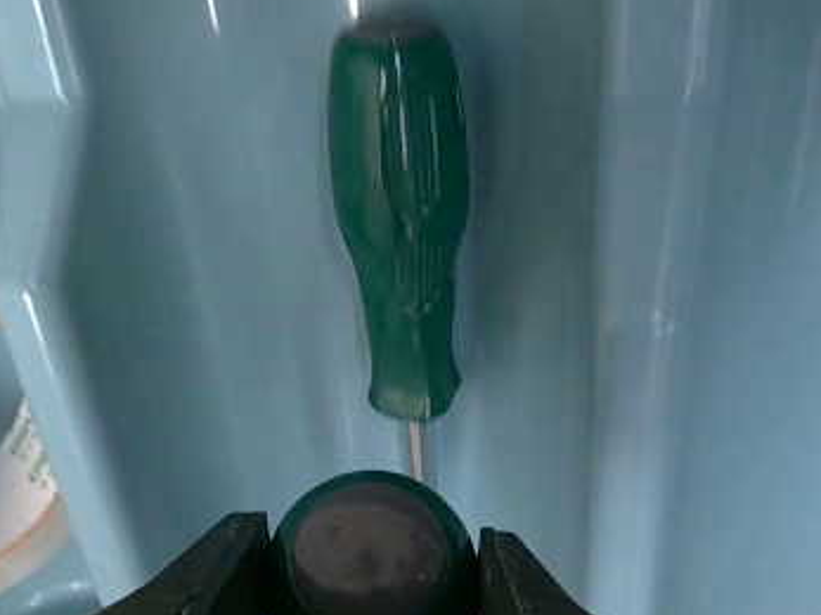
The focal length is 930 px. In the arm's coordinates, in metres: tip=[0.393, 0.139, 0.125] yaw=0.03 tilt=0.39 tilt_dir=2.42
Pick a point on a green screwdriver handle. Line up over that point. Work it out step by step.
Green screwdriver handle: at (396, 93)
Where the gripper would land: (371, 547)
Error right in the picture: about -0.022 m, after correcting for the viewing angle (in raw pixels, the point is right of the landing spot)
Error up in the picture: about 0.050 m
Picture right, in the arm's axes = (cos(yaw), sin(yaw)) = (cos(0.03), sin(0.03)) = (1.000, 0.030)
Picture up, in the arm's axes = (-sin(yaw), cos(yaw)) = (-0.030, 1.000)
Move = error right * picture right + error up * picture up = -0.022 * (1.000, 0.030) + 0.050 * (-0.030, 1.000) = (-0.024, 0.049) m
Goal = tip + move = (0.393, 0.139) + (-0.024, 0.049) = (0.369, 0.188) m
Distance to move = sqrt((-0.024)^2 + 0.049^2) = 0.055 m
Lined up to begin with (within 0.02 m)? 0.055 >= 0.02, so no
